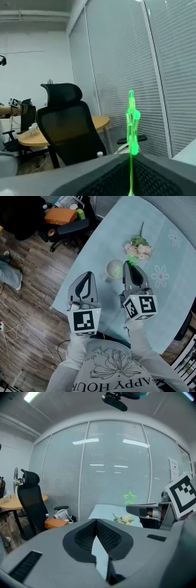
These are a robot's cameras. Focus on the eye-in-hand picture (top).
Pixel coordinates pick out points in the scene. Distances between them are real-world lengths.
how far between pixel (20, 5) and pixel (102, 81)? about 2.72 m
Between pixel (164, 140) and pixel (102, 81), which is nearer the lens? pixel (164, 140)
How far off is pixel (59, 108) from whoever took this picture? about 0.88 m
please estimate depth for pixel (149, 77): about 0.92 m
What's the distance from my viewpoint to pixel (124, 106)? about 1.31 m
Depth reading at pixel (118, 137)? about 1.56 m
